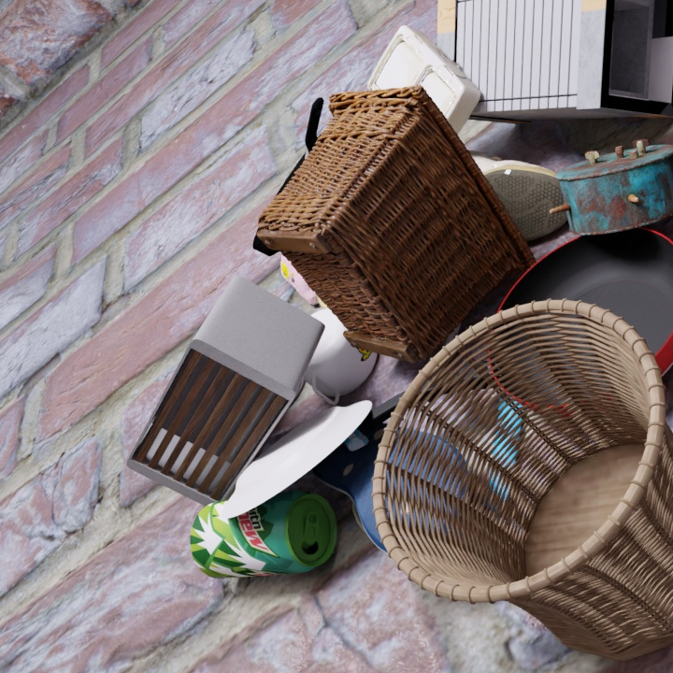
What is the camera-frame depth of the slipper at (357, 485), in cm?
85.7
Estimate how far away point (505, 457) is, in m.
0.811
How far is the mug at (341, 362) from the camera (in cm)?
101.9
